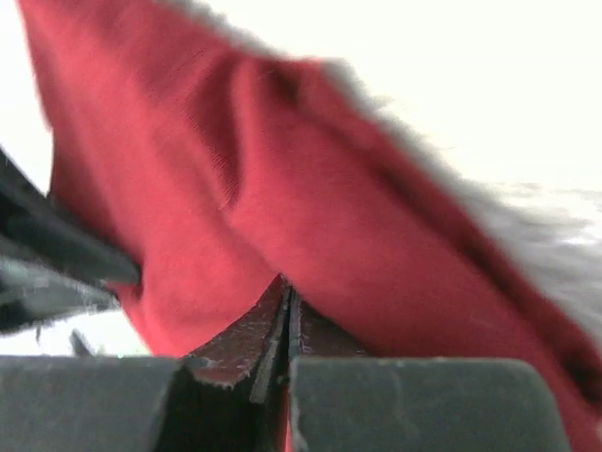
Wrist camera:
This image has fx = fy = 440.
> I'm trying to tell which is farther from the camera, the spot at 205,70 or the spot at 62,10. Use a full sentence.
Between the spot at 205,70 and the spot at 62,10, the one lying at greater depth is the spot at 62,10.
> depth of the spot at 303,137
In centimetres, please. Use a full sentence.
The distance between the lens and the spot at 303,137 is 12.1 centimeters.
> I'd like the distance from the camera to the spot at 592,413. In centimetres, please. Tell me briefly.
The depth at the spot at 592,413 is 9.9 centimeters.
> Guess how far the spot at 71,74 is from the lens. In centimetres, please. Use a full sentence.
The camera is separated from the spot at 71,74 by 18.9 centimeters.
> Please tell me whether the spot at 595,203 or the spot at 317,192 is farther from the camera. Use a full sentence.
Comparing the spot at 595,203 with the spot at 317,192, the object at greater depth is the spot at 317,192.
